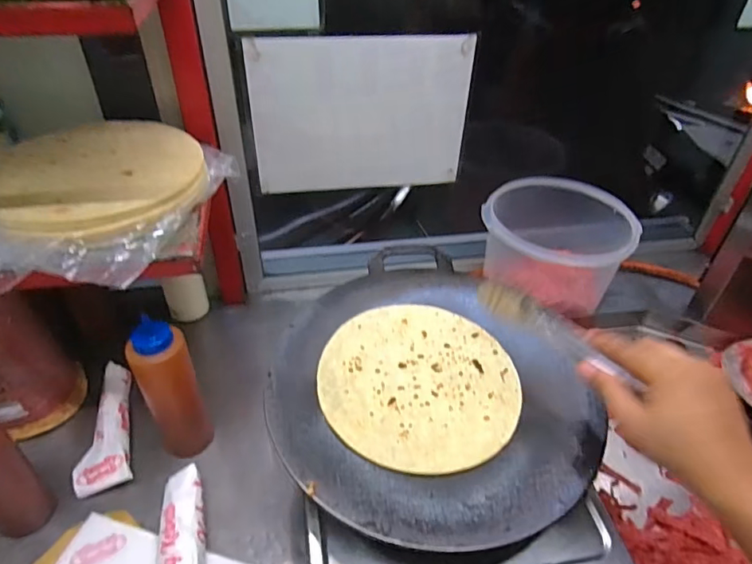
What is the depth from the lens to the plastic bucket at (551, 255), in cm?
78.7
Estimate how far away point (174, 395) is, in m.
0.557
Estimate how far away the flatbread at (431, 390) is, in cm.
53.6
